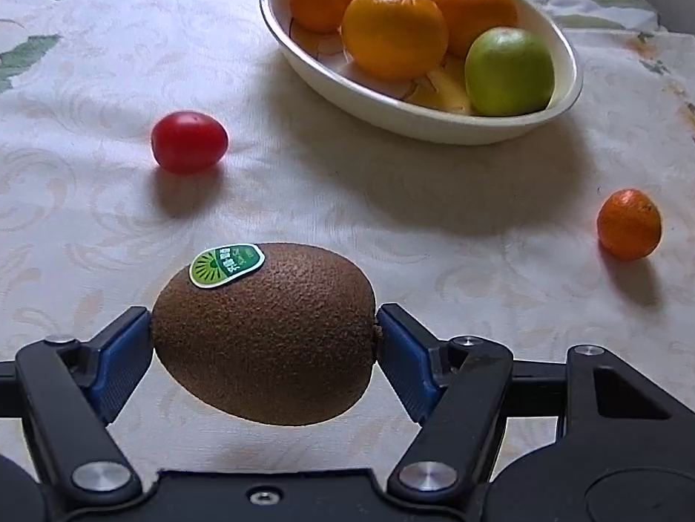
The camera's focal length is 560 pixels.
1. If this picture were rotated 90 degrees clockwise, which of the kiwi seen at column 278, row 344 or the red cherry tomato seen at column 188, row 139 would be further left?
the kiwi
2. Suppose the kiwi and the red cherry tomato seen at column 188, row 139 were shifted, keeping their distances from the camera, so it looked straight through both. Which would be at the back, the red cherry tomato seen at column 188, row 139 or the kiwi?
the red cherry tomato
3. Swinging the camera left or right: which one points it more at the red cherry tomato seen at column 188, row 139?
left
